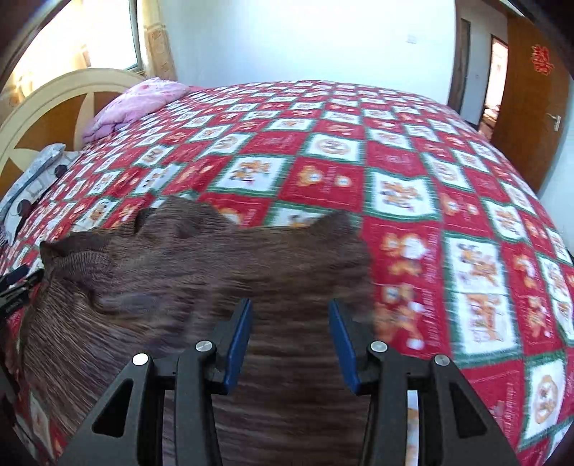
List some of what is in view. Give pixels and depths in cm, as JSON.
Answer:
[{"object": "brown knit sweater", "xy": [201, 258], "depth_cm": 17.4}]

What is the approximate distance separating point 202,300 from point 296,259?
0.078 meters

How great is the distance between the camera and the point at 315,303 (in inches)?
5.69

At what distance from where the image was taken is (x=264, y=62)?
4.664ft

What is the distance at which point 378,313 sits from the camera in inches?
6.01

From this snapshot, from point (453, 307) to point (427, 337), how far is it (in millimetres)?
42

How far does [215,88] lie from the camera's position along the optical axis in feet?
3.337

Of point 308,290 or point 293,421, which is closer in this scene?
point 293,421

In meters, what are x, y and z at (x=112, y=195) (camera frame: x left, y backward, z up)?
(0.330, -0.306, 0.096)

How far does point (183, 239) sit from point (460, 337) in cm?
25.7

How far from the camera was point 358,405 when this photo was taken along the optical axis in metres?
0.101

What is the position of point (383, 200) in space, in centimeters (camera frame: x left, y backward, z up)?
(-10.8, -23.4, 5.4)

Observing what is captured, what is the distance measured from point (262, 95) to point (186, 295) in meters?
0.745

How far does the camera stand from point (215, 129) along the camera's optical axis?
43.9 centimetres

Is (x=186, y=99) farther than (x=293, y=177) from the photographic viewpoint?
Yes

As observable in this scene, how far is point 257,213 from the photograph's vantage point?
22.9 cm

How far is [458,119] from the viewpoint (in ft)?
1.726

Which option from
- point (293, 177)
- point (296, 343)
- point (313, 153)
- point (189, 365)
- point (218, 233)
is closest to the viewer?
point (189, 365)
